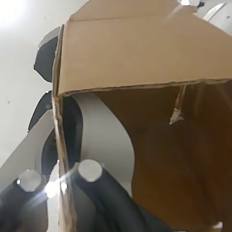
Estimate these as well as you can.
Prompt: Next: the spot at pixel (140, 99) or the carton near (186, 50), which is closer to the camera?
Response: The carton near (186, 50).

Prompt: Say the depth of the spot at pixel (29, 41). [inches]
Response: Approximately 157.8 in.

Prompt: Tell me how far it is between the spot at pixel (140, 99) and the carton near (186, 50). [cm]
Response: Approximately 7.4 cm.

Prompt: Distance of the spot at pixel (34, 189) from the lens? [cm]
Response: Approximately 8.2 cm.

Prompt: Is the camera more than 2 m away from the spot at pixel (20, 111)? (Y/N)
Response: Y.

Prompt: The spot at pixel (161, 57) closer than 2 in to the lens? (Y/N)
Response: N.

